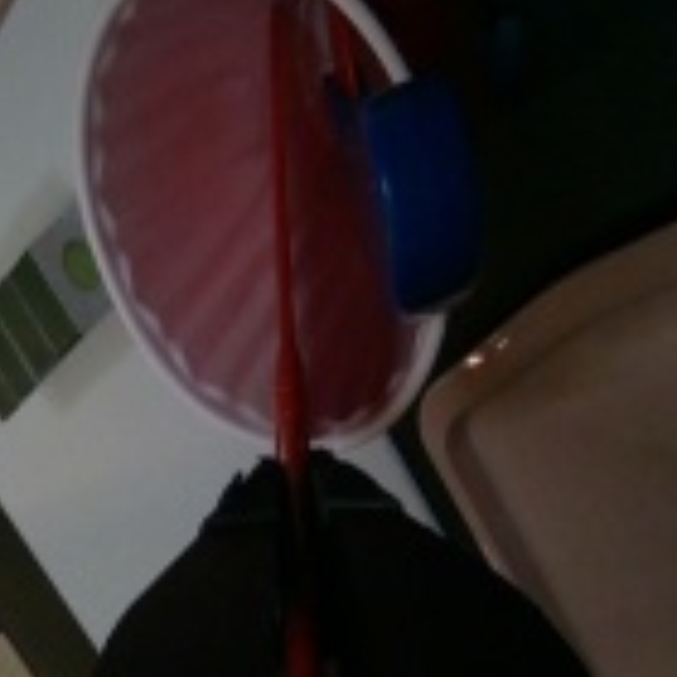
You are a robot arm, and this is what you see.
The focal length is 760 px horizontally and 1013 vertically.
the spot at (x=558, y=500) depth from viewpoint - 12.3 in
the spot at (x=166, y=292) to the spot at (x=558, y=500) dist - 6.9 in
the spot at (x=674, y=224) depth estimate - 10.0 in
range to the spot at (x=166, y=292) - 8.9 in
